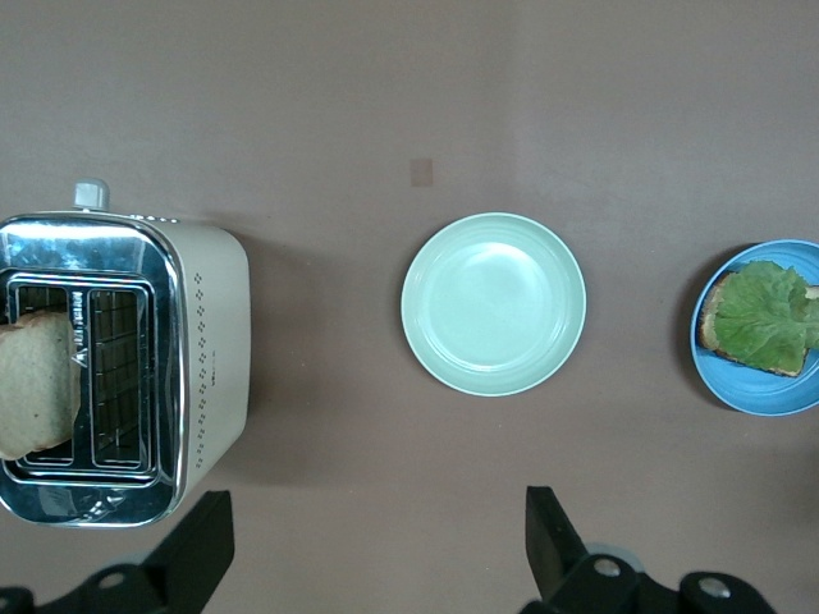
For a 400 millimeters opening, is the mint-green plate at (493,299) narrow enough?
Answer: yes
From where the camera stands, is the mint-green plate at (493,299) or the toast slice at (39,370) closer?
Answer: toast slice
